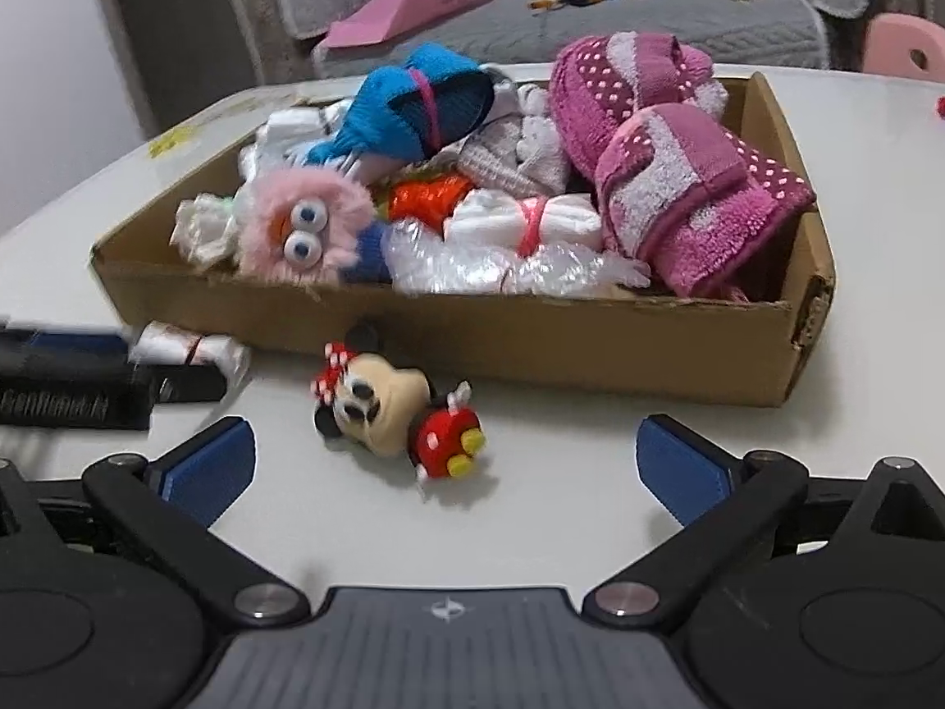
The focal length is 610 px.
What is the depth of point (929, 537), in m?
0.062
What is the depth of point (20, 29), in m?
1.196
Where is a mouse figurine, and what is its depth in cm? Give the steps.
Pixel: (374, 404)
Edges: (384, 456), (413, 369)
Apparent span = √((413 - 384)² + (456 - 369)²) = 92 px
True span ≈ 3.0 cm
Distance = focal length × true span / apparent span = 610 × 3.0 / 92 = 19.9 cm
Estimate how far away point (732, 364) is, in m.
0.169
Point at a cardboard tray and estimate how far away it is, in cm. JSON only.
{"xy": [688, 349], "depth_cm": 17.1}
